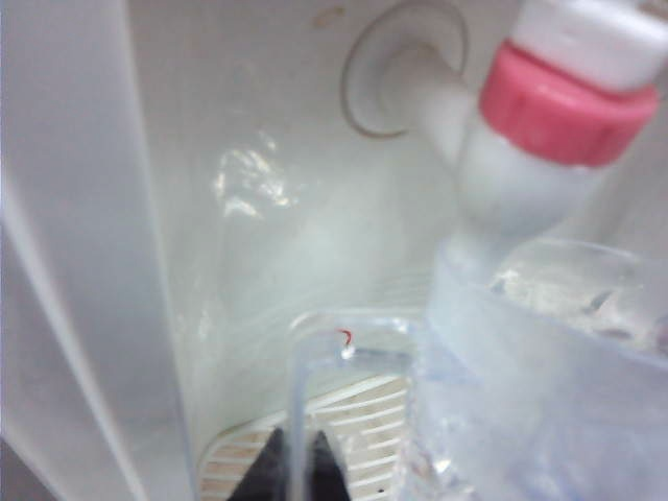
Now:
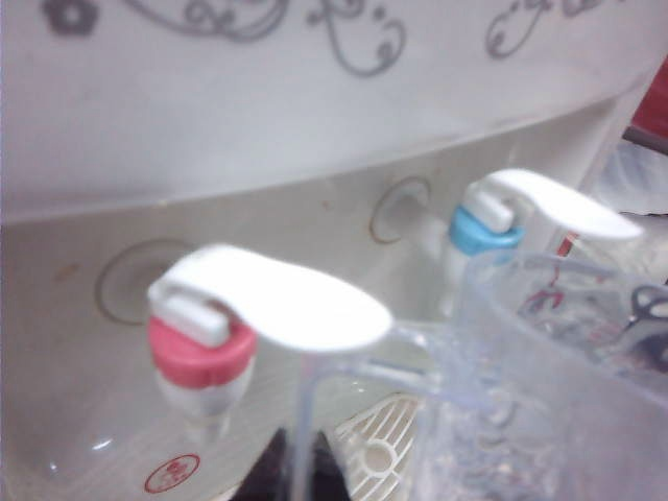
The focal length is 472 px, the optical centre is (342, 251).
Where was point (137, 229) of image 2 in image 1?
out of view
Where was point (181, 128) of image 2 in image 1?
out of view
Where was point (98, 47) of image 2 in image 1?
out of view
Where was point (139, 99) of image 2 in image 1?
out of view
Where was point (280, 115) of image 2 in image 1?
out of view
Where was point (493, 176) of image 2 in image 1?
out of view
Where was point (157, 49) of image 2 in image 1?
out of view
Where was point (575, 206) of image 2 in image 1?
out of view
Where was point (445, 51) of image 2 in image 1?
out of view
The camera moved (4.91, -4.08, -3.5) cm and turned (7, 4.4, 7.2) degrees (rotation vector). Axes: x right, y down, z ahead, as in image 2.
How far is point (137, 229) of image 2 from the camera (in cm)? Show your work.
Match in image 1: out of view, so can't triangulate
Depth: about 13.5 cm
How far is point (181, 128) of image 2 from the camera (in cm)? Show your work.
Match in image 1: out of view, so can't triangulate
Depth: about 8.0 cm
